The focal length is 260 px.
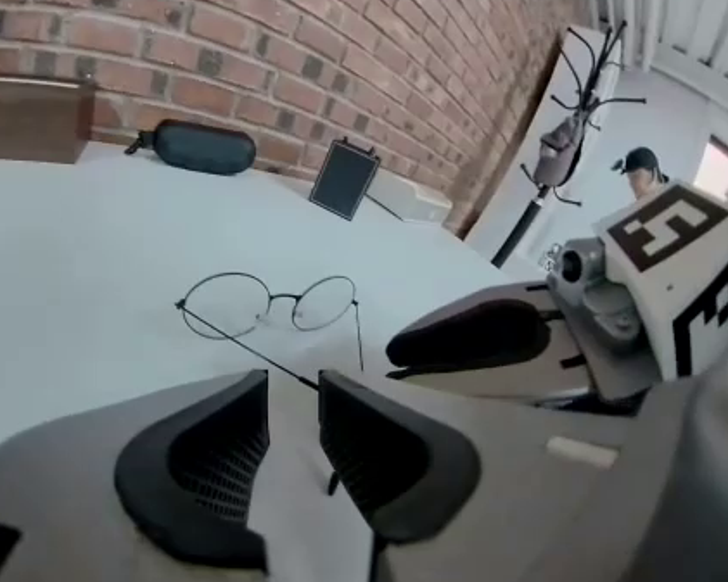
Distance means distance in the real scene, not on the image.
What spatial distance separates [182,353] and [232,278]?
8.5 cm

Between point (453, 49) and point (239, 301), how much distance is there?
2.835 ft

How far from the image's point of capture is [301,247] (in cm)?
30.1

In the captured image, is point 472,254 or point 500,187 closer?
point 472,254

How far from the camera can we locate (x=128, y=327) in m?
0.120

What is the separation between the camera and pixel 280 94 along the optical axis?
385 millimetres

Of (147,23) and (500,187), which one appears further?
(500,187)

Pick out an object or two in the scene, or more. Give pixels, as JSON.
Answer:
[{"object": "glasses", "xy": [296, 301]}]

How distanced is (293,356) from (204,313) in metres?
0.071

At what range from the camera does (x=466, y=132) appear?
86.5cm

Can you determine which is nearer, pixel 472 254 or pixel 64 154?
pixel 64 154

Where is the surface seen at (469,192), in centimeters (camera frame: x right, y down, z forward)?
(52.4, -45.3, 120.9)

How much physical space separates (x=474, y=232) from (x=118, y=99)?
57.90 inches

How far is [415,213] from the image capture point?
2.173ft

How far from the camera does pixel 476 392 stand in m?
0.127

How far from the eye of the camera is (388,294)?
32.4 cm

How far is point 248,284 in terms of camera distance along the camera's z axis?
20.8 centimetres

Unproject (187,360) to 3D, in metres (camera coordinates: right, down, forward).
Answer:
(-0.102, 0.046, 0.133)
